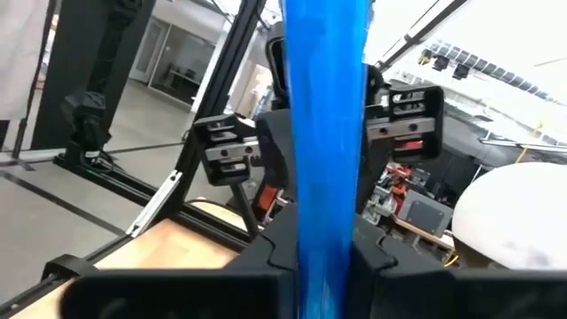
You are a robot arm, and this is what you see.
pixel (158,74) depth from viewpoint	4.82 meters
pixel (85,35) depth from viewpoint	2.30 meters
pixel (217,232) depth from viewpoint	0.62 meters
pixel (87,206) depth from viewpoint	2.03 meters
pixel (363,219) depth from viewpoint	0.09 meters
